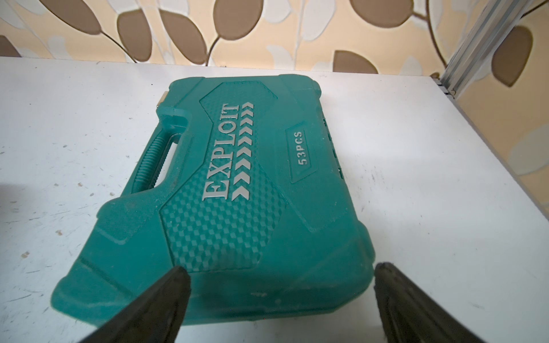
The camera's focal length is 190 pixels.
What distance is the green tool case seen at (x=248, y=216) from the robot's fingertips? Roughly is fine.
Roughly 5 cm.

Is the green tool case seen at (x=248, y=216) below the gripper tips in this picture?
No.

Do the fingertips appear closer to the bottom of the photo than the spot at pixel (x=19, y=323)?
No.

